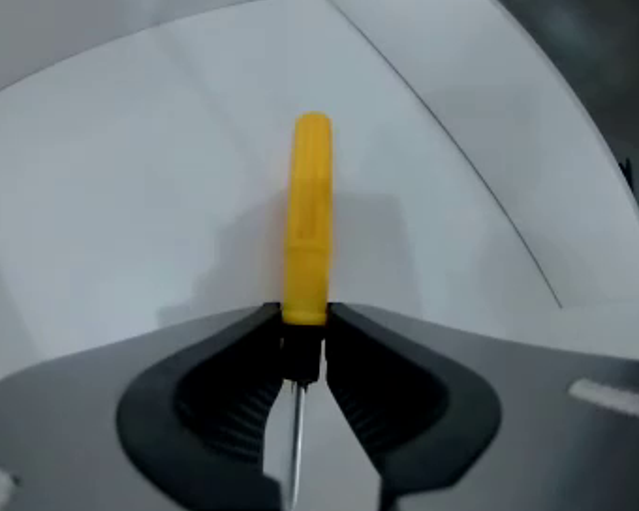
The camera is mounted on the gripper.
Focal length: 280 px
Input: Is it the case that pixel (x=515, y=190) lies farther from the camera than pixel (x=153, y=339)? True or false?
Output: True
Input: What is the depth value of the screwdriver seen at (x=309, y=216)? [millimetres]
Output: Maybe 112mm.
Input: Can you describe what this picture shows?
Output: A black two-fingered gripper holds a tool with a yellow handle and a thin metal shaft over a plain white surface.
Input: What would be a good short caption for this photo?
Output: Gripper holding a yellow-handled screwdriver
